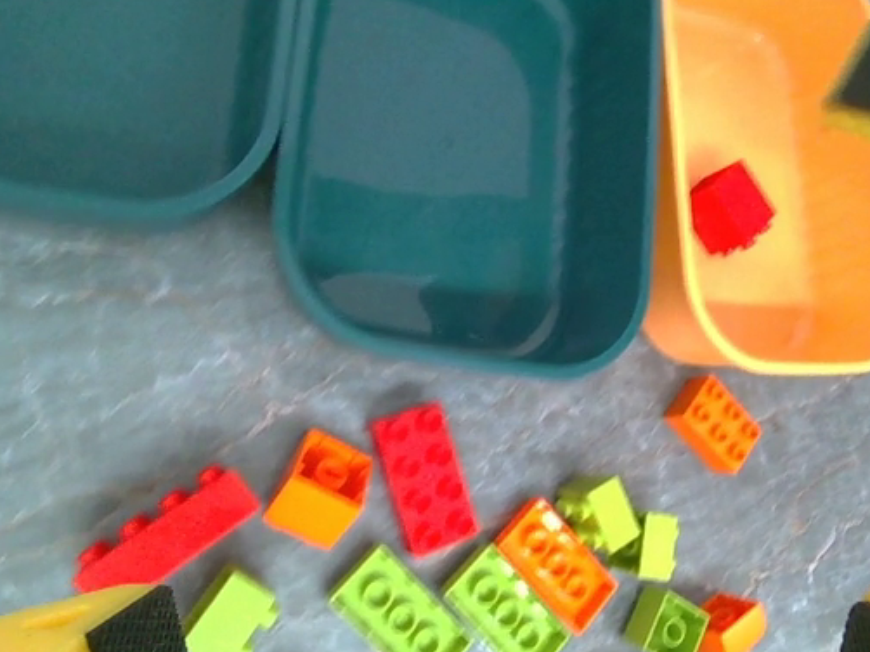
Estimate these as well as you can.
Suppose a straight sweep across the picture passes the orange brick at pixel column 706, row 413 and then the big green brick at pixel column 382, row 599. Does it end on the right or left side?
Left.
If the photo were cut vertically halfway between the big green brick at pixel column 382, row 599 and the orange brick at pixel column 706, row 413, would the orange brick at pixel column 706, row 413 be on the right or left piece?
Right.
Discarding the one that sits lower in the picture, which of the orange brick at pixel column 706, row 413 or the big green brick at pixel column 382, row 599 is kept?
The orange brick.
